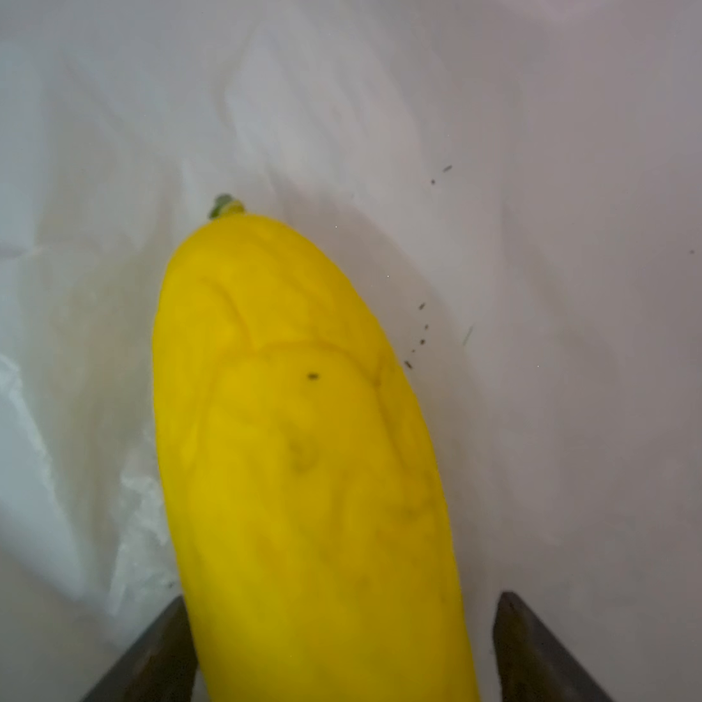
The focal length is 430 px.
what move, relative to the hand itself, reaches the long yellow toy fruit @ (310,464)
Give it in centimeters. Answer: left: 0.4cm, up: 4.6cm, back: 0.8cm
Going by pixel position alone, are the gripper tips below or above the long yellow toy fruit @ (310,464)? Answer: below
